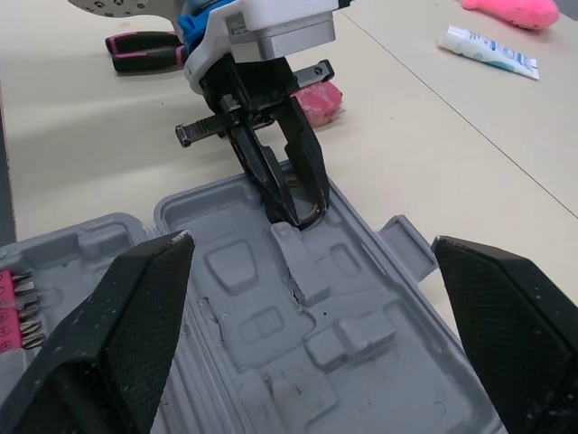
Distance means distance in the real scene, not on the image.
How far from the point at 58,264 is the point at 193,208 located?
0.274ft

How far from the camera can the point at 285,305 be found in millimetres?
203

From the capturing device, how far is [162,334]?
0.252 feet

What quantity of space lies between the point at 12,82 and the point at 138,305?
1.130ft

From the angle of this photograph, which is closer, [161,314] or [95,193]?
[161,314]

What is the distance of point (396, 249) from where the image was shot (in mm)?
221

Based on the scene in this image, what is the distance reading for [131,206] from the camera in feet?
0.781

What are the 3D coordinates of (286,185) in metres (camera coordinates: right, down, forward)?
(-0.002, -0.020, 0.224)

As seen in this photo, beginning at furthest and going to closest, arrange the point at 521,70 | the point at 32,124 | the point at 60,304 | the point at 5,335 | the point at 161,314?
the point at 521,70 → the point at 32,124 → the point at 60,304 → the point at 5,335 → the point at 161,314

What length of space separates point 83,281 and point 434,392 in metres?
0.202

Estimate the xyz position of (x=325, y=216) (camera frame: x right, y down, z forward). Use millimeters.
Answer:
(24, -1, 239)

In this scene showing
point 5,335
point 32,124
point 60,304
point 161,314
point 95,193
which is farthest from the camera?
point 32,124

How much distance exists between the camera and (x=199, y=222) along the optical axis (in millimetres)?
228

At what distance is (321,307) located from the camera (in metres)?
0.203

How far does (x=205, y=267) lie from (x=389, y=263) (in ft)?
0.366

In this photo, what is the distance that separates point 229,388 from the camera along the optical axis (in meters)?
0.167

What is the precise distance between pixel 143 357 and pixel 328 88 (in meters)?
0.289

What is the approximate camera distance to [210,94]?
0.218 meters

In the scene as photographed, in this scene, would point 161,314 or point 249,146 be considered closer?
point 161,314

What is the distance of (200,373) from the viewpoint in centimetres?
16.7

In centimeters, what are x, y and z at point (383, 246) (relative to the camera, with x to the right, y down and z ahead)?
(5.8, 1.8, 21.9)

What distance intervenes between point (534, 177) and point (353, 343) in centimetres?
24.7

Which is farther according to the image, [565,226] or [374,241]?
[565,226]
